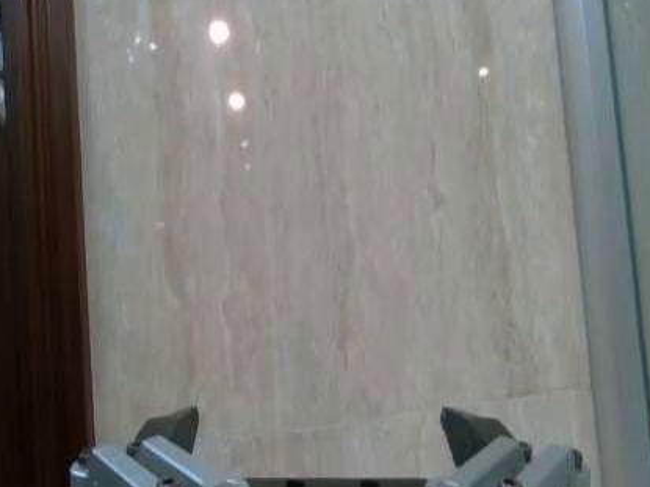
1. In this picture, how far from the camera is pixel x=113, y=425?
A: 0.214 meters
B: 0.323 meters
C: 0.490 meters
C
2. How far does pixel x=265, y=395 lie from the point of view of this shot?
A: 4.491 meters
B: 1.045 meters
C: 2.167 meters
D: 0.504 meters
D
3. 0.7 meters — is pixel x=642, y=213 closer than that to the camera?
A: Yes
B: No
A
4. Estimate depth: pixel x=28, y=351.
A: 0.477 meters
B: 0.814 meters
A
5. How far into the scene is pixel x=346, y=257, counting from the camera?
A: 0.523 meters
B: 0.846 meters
A
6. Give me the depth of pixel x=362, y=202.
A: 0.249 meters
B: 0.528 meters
B
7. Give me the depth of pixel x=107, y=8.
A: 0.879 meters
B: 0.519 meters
B
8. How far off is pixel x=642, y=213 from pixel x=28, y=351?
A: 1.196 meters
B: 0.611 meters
B
